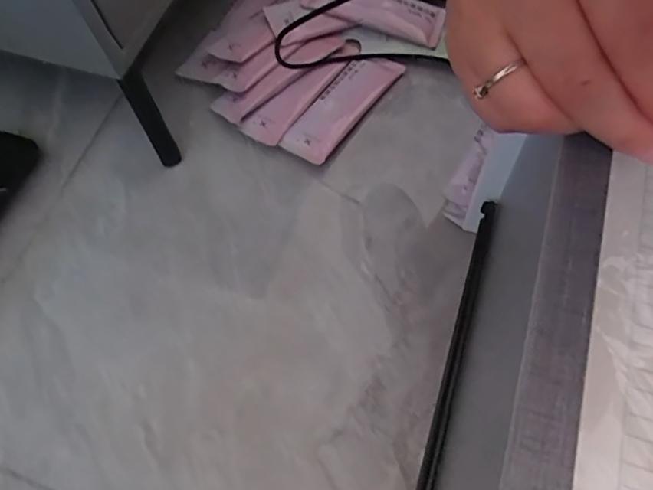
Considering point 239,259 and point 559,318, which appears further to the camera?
point 239,259

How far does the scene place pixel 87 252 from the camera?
1.574 feet

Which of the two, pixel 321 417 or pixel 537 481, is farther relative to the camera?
pixel 321 417

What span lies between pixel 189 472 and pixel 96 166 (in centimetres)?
31.6

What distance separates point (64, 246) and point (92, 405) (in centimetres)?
15.5

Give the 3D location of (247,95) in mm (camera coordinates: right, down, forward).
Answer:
(-82, -155, 521)

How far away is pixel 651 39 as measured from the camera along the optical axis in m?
0.13

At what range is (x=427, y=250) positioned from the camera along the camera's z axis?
0.46 m

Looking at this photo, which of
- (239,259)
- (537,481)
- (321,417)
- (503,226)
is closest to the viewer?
(537,481)

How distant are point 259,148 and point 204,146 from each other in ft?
0.19

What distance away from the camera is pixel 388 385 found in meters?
0.42

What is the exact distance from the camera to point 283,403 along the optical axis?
422mm

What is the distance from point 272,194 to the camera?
497mm

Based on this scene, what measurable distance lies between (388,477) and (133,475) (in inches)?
8.11

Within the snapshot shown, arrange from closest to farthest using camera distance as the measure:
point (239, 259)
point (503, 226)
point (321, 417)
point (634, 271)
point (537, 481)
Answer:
point (537, 481) < point (634, 271) < point (503, 226) < point (321, 417) < point (239, 259)

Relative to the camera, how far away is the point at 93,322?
0.45 meters

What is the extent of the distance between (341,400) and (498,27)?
0.34 m

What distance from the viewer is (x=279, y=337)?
44.0 centimetres

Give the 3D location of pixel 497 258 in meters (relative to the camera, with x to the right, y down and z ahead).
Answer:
(0.102, 0.008, 0.300)

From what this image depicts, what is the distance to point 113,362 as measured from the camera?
0.44 metres

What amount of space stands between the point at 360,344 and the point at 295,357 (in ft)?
0.19

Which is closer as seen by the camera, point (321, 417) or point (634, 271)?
point (634, 271)

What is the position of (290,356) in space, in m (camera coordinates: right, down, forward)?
(-0.032, 0.097, 0.436)
